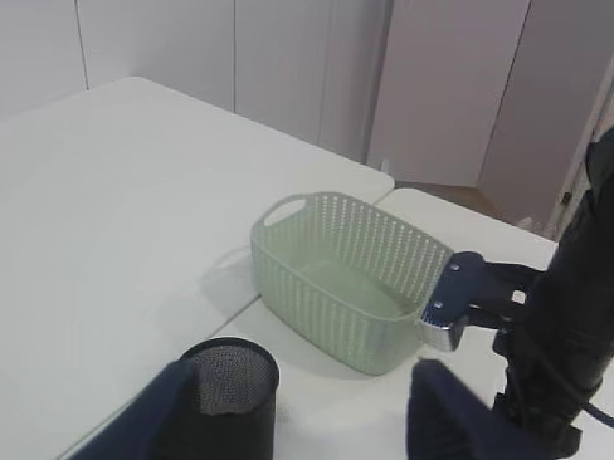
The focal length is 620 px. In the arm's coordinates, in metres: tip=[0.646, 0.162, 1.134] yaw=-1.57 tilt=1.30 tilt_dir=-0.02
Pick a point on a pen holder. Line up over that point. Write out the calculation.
Pen holder: at (227, 414)
Going straight down, the gripper lands: below the image
Offset right in the image ≈ -0.031 m
Offset up in the image ≈ 0.212 m
Image right, in the arm's axes = (cos(yaw), sin(yaw)) = (cos(-1.57), sin(-1.57)) = (0.001, -1.000)
Image up, in the arm's axes = (-sin(yaw), cos(yaw)) = (1.000, 0.001)
Move = offset right × image right + offset up × image up = -0.031 × (0.001, -1.000) + 0.212 × (1.000, 0.001) = (0.212, 0.031) m
New position = tip + move = (0.646, 0.162) + (0.212, 0.031) = (0.858, 0.193) m
Length of the move = √(0.212² + 0.031²) = 0.214 m
Lined up before the move (within 0.02 m)? 0.214 ≥ 0.02, so no
